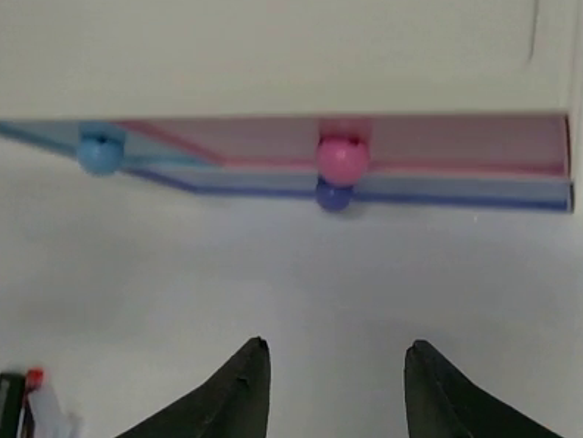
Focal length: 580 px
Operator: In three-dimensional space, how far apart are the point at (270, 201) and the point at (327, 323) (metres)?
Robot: 0.08 metres
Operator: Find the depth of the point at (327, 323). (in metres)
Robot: 0.32 metres
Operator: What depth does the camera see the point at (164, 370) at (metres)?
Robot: 0.37 metres
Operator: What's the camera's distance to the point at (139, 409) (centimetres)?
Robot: 37 centimetres
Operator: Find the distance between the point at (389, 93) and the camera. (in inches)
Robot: 6 inches
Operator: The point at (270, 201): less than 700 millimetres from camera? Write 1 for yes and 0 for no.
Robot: 1
